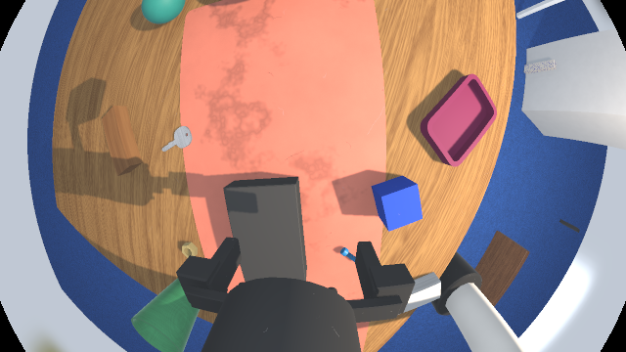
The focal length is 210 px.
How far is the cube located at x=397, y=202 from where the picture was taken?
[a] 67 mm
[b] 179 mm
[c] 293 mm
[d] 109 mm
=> [b]
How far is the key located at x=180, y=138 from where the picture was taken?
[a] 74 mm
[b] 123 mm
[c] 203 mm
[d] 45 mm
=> [c]
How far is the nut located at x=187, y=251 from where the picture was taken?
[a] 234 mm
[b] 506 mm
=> [a]
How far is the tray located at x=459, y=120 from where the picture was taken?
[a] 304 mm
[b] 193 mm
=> [b]
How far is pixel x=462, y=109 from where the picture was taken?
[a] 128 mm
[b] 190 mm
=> [b]
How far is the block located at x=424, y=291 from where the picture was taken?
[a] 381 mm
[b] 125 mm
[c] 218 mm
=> [c]
